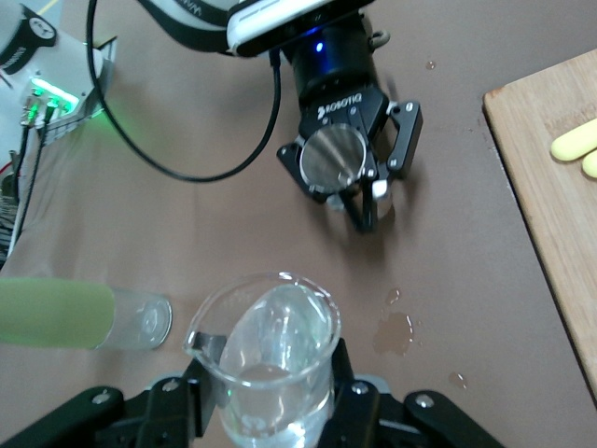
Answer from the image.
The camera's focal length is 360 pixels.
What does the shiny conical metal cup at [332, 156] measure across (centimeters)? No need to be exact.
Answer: Maybe 5 centimeters.
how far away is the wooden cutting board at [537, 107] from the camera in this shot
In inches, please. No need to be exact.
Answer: The camera is 12 inches from the wooden cutting board at [537, 107].
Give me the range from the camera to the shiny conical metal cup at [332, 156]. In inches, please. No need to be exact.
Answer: 10 inches.
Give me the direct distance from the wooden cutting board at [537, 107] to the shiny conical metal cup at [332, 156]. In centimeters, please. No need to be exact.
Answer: About 19 centimeters apart.
